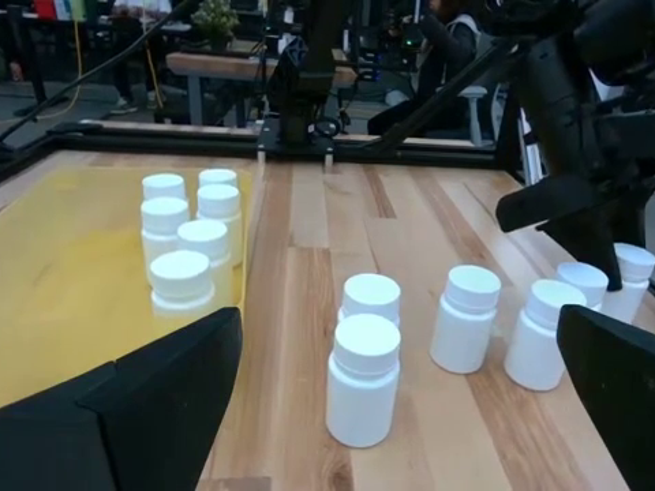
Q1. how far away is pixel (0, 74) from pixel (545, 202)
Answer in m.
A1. 5.408 meters.

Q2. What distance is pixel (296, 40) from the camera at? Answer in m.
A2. 0.636 meters.

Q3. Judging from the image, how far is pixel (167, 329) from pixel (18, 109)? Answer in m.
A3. 4.461 meters.

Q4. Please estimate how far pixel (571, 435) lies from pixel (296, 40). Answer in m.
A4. 0.590 meters.

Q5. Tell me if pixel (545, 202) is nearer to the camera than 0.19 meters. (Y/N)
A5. N.

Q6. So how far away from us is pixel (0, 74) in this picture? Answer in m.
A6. 4.376 meters.

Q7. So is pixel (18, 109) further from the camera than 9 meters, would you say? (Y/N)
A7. N.

